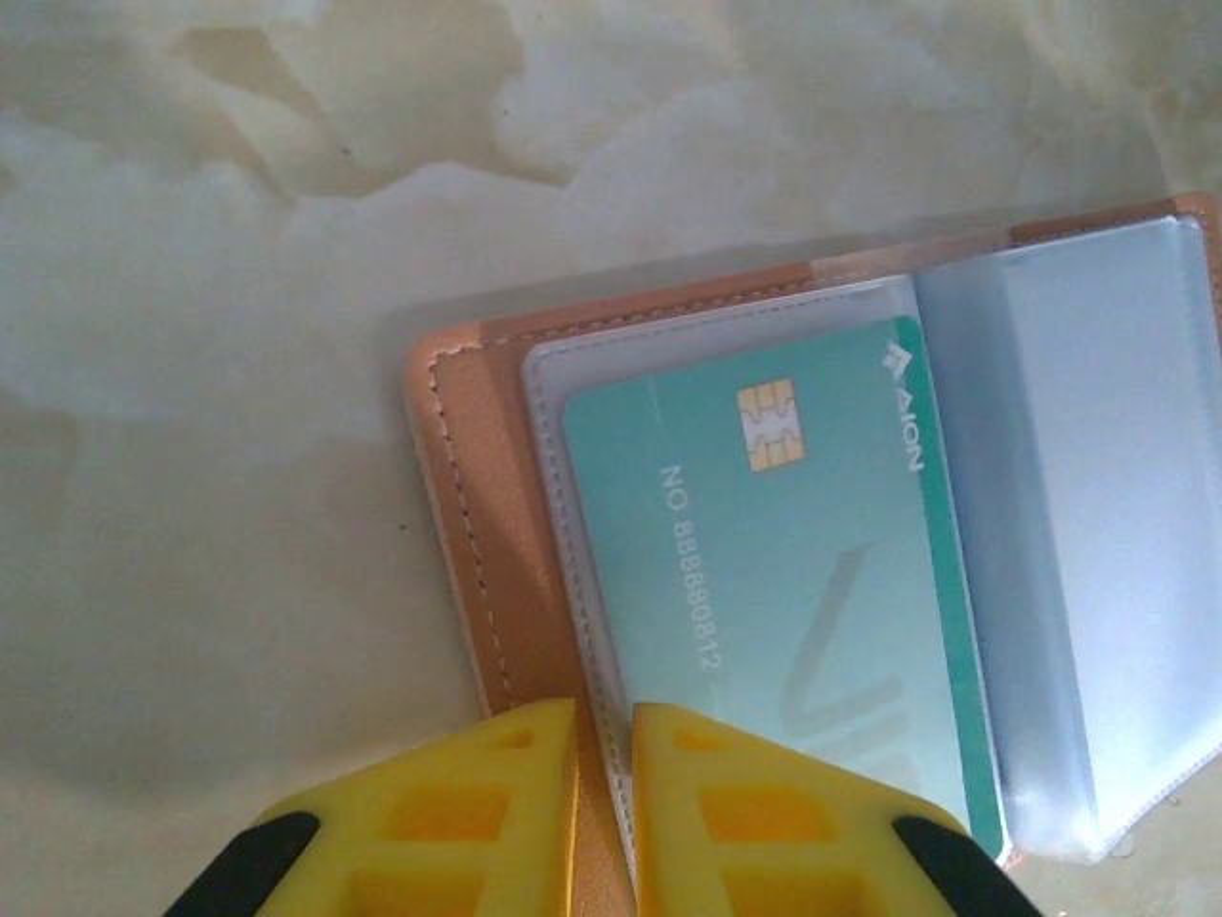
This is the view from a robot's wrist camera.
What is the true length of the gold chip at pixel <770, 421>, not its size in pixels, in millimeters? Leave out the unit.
11
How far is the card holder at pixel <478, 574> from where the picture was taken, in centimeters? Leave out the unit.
9.2
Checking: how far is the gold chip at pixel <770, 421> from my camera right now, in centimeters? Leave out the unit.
10.0
